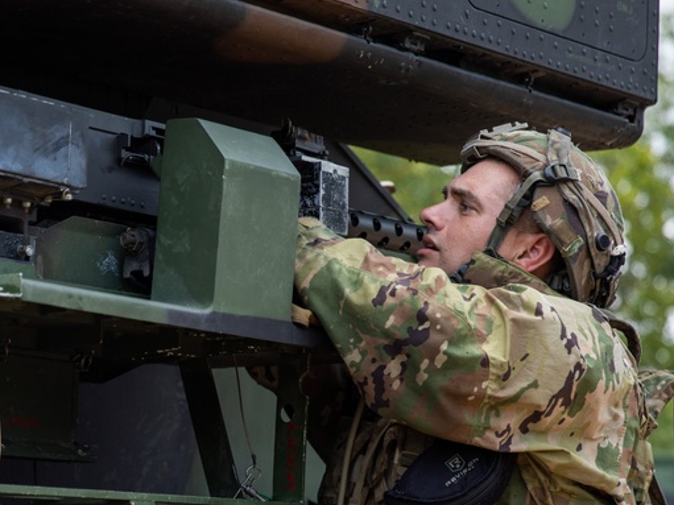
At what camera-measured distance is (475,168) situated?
9.75 meters

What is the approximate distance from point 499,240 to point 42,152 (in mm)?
2223

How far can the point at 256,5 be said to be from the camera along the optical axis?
8.75m

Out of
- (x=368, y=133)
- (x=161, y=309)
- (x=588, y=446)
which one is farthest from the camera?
(x=368, y=133)

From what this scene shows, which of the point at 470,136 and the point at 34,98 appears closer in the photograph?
the point at 34,98

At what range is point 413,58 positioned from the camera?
387 inches

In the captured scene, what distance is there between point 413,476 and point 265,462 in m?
2.10

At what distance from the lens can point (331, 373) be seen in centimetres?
975

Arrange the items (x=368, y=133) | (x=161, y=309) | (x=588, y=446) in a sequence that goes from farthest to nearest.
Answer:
(x=368, y=133) → (x=588, y=446) → (x=161, y=309)

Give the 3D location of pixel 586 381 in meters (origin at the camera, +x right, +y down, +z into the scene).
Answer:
(0.64, 0.33, 8.79)

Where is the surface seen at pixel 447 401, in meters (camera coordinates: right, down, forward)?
(0.28, 0.37, 8.47)

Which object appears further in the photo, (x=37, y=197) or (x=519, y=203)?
(x=519, y=203)

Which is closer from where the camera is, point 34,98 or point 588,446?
point 34,98

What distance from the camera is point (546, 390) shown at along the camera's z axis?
28.3 feet

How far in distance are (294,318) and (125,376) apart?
1763 millimetres

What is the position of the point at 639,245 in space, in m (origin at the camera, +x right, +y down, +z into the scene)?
(3.82, -0.08, 43.28)

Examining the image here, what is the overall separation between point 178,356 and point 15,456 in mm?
637

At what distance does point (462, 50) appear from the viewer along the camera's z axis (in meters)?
10.2

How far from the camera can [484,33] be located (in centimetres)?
1015

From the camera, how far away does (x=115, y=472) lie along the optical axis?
9969 mm

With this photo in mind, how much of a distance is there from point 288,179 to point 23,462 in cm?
146

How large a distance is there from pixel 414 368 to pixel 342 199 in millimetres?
1142

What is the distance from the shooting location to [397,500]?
8.79 metres
